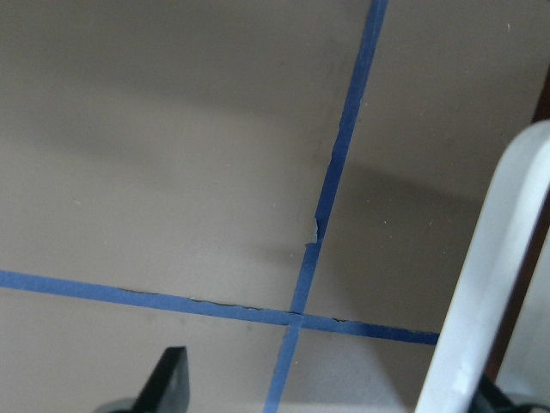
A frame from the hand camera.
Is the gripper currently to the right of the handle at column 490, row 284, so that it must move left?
No.

